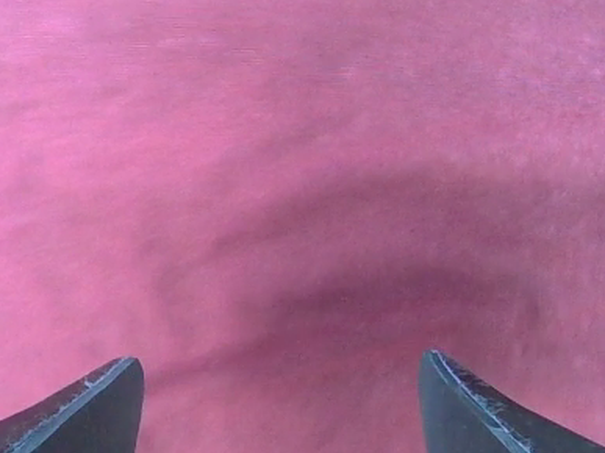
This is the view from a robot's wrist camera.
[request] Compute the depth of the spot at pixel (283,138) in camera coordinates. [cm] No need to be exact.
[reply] 17 centimetres.
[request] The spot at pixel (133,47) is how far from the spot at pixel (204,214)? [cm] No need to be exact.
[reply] 5 centimetres.
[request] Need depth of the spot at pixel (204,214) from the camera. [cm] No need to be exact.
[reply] 18 centimetres.
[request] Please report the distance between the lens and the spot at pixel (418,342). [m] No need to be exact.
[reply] 0.17 metres.
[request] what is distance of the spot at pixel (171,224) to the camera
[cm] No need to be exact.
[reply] 18 centimetres.
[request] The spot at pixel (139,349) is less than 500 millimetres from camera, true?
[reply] Yes.
